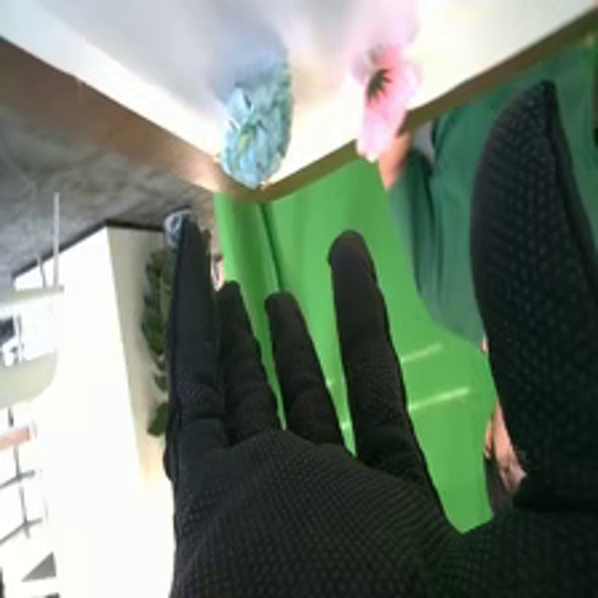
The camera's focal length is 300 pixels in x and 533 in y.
Suppose a bug flipped the camera feed horizontally. Would the ruffled pale blue flower located at x=260, y=108 then show up to the right or left of the pink flower located at x=391, y=81? Format: JSON
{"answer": "right"}
To put the pink flower located at x=391, y=81 dead centre, is aiming the camera a bit more to the left the correct fix? Format: JSON
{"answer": "no"}
